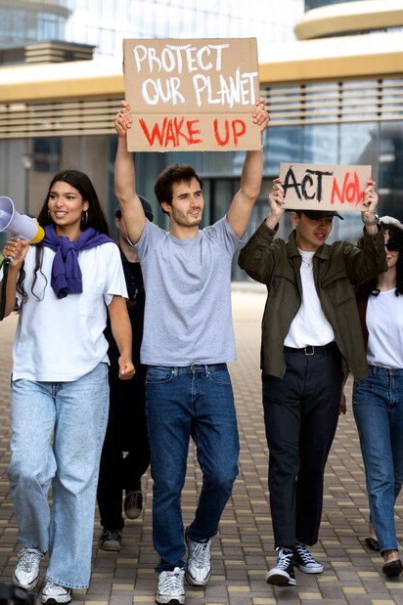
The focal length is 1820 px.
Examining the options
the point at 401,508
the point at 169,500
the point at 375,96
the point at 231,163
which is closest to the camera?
the point at 169,500

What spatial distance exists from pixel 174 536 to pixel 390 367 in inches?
60.6

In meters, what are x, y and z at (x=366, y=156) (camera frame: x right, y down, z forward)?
(3.44, -3.05, 38.00)

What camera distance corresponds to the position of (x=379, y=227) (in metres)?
8.47

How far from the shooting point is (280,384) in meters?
8.26

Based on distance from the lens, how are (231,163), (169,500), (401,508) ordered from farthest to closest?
(231,163), (401,508), (169,500)

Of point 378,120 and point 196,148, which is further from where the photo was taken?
point 378,120

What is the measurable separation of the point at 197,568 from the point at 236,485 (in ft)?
11.6

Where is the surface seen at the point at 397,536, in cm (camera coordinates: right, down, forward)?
(104, 124, 966)

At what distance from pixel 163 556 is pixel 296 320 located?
1.26m

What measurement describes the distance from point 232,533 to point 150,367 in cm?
207

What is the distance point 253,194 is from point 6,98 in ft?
120

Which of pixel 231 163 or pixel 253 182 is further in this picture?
pixel 231 163

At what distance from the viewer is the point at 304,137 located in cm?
3970

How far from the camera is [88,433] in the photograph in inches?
302

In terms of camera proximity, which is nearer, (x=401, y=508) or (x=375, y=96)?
(x=401, y=508)

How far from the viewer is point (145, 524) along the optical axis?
10.0 m

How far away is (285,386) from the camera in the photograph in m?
8.24

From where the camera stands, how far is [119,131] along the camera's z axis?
316 inches

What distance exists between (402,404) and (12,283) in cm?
222

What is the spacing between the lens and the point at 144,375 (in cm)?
908

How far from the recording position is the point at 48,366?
7517mm

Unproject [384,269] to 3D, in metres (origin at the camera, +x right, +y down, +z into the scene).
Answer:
(0.84, -0.15, 8.37)
